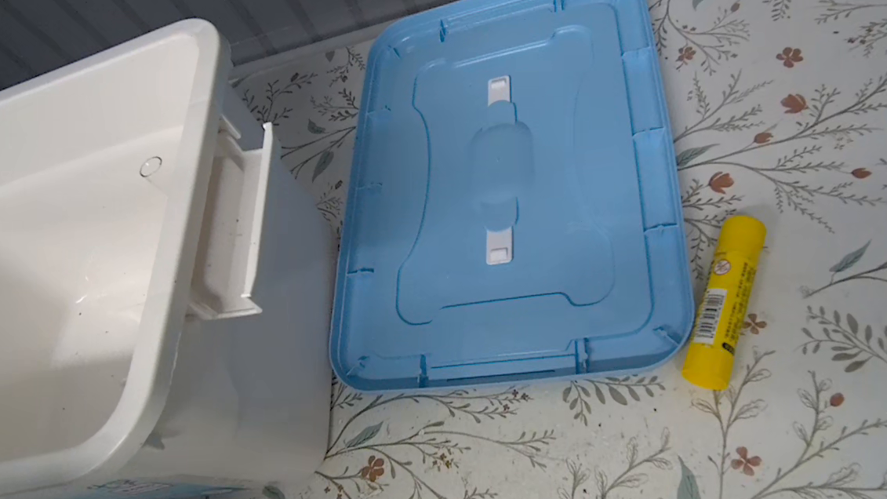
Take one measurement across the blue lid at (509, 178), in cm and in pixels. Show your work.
Actual span ≈ 25.2 cm
Opposite edges: (348, 196), (674, 161)
Span in pixels = sqrt((674 - 348)^2 + (196 - 161)^2) = 328 px
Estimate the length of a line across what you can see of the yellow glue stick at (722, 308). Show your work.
Actual span ≈ 10.0 cm
Opposite edges: (703, 388), (746, 216)
Span in pixels = sqrt((746 - 703)^2 + (388 - 216)^2) = 177 px
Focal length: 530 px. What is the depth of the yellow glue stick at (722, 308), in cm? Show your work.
Distance = focal length * actual span / span in pixels = 530 * 10.0 / 177 = 29.9 cm
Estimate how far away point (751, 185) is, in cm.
34.6
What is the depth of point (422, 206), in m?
0.413
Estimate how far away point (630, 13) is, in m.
0.425
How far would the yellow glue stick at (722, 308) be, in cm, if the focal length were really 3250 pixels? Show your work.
Distance = focal length * actual span / span in pixels = 3250 * 10.0 / 177 = 183.6 cm
